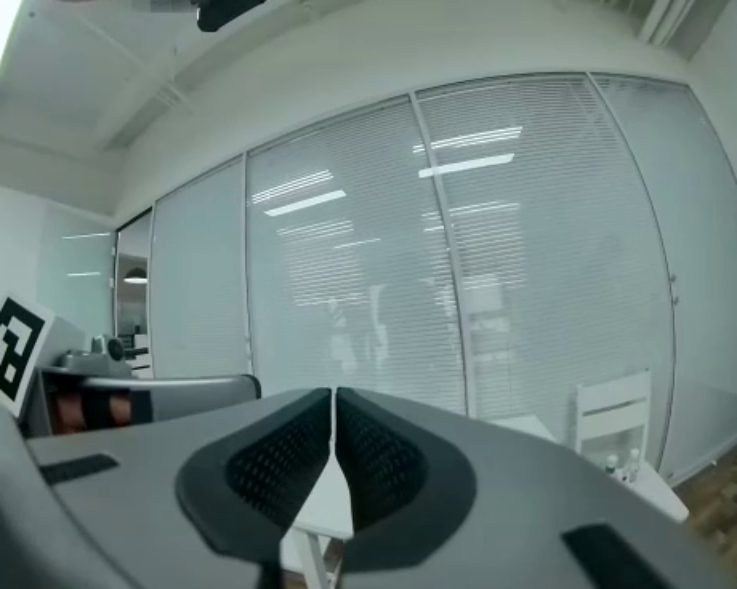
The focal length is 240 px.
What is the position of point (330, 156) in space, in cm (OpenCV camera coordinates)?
(-19.5, -75.7, 118.6)

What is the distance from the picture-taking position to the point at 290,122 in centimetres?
124.2

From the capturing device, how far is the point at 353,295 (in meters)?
1.127

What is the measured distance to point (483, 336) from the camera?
985mm

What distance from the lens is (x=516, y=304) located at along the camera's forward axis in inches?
37.72

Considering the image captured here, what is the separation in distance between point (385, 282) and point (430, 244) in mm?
263

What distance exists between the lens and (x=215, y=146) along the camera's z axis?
1407 millimetres

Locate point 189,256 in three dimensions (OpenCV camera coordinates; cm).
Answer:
(-125.0, -25.1, 142.0)

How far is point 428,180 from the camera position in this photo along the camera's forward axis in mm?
1059

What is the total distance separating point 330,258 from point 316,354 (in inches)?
18.89

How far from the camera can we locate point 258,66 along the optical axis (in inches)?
53.62

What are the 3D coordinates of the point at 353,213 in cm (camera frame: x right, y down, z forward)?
(-7.1, -39.6, 114.1)

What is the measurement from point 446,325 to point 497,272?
1.031 feet

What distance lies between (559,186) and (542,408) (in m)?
0.990

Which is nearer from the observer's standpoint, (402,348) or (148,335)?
(402,348)

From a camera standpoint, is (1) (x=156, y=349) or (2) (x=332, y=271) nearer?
(2) (x=332, y=271)

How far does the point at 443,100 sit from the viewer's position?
1.052 m

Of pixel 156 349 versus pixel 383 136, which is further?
pixel 156 349

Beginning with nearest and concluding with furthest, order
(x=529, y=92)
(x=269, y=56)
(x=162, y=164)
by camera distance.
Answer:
1. (x=529, y=92)
2. (x=269, y=56)
3. (x=162, y=164)

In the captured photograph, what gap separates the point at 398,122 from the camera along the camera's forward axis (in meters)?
1.101

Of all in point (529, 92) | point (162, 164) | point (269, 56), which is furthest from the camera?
point (162, 164)

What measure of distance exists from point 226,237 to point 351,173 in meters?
0.869

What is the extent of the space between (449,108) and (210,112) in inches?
74.56
